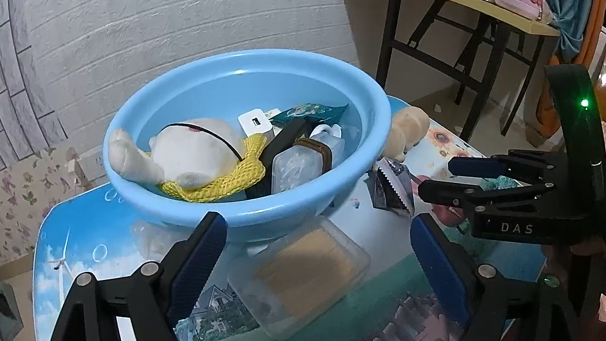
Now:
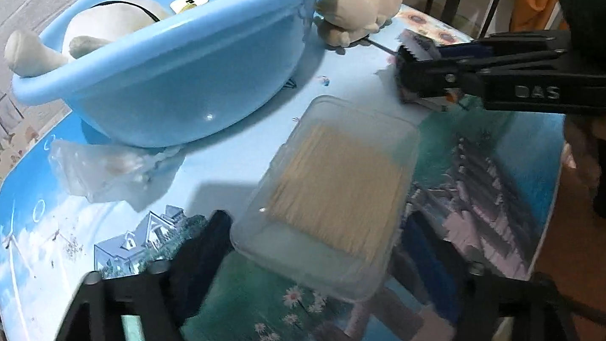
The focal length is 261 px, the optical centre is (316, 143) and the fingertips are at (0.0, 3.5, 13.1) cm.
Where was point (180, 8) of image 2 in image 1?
[248, 127]
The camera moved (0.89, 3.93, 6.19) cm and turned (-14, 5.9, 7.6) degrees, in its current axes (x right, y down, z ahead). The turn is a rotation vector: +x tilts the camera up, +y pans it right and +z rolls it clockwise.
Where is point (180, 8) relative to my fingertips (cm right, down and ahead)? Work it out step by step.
In image 1: (248, 127)
Lens distortion: too large to triangulate
Estimated depth ≈ 15.5 cm
Right of the camera ≈ -10.1 cm
Down from the camera ≈ -10.1 cm
Offset = (right, down, depth) - fingertips = (-10.1, -10.1, 15.5) - (0.0, 3.5, 13.1) = (-10.1, -13.6, 2.4) cm
Between the fingers? no
